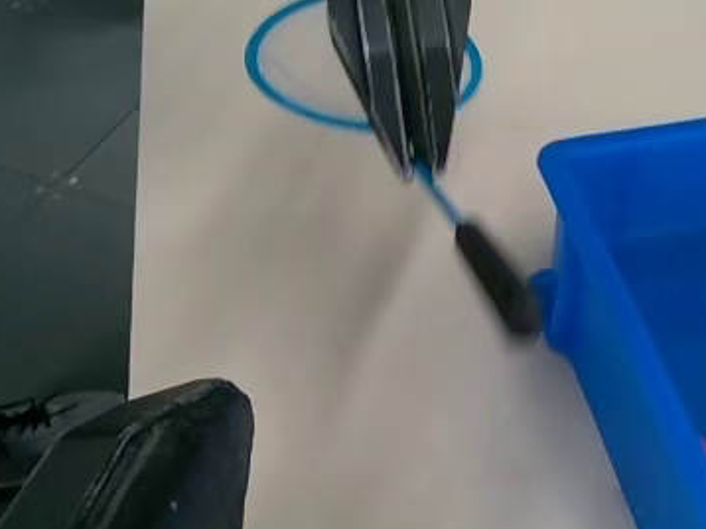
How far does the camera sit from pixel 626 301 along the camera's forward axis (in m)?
0.236

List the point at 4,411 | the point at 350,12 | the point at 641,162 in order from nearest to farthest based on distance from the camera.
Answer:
the point at 350,12
the point at 641,162
the point at 4,411

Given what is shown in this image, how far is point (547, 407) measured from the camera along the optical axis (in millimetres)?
305

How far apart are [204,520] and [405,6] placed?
146 millimetres

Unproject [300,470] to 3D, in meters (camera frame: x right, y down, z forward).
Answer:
(-0.020, 0.081, 0.303)

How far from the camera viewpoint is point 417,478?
0.294 meters

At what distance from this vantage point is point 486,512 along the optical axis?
0.922 feet

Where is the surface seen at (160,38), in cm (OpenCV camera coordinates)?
(-11.7, -13.9, 51.3)

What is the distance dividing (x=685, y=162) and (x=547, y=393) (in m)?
0.107

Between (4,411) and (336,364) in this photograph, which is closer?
(336,364)

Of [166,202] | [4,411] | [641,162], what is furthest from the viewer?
[4,411]

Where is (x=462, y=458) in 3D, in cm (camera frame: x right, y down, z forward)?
(4.3, 7.6, 29.7)

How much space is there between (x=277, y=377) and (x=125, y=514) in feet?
0.896

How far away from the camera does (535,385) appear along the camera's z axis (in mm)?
313

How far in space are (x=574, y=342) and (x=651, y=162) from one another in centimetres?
7.5

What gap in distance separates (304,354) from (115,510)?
0.912ft

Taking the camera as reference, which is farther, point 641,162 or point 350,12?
point 641,162

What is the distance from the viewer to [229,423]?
0.295 ft

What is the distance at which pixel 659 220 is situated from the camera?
0.300 meters

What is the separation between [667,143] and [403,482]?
16.2cm

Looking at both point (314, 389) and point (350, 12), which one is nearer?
point (350, 12)

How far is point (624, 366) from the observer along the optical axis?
23.6 cm

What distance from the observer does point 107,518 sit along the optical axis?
0.204 feet
